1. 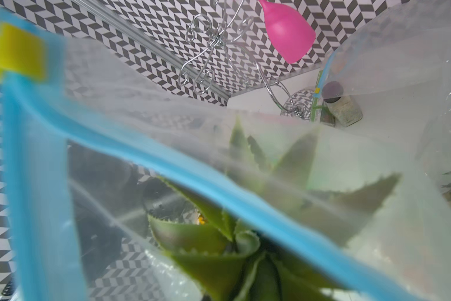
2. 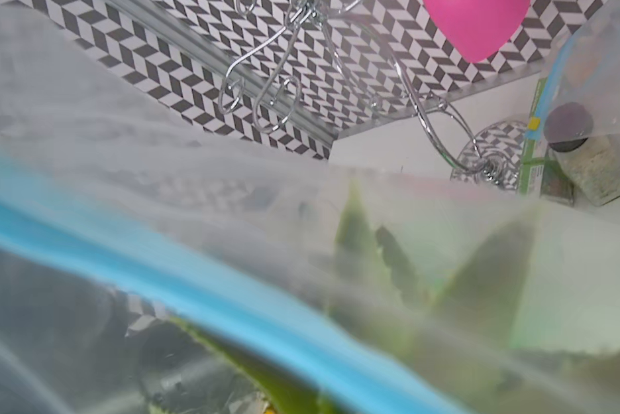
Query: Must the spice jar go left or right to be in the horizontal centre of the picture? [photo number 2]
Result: Left.
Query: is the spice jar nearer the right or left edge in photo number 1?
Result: Right.
